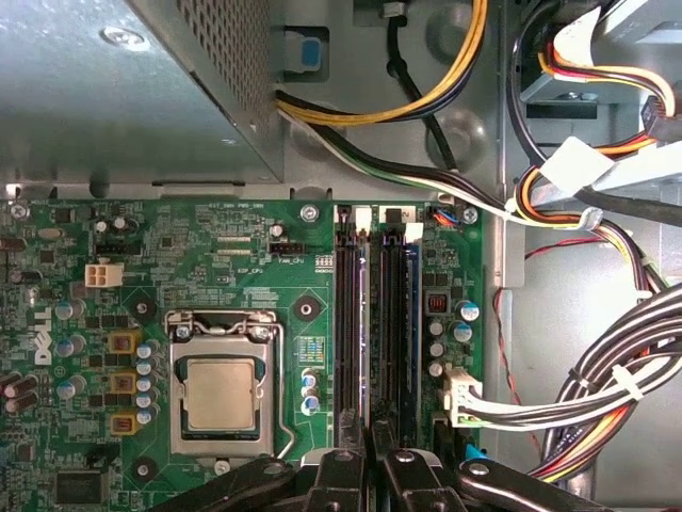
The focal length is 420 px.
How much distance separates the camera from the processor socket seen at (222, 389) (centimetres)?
approximately 18.8 cm

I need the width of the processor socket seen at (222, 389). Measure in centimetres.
approximately 3.1 cm

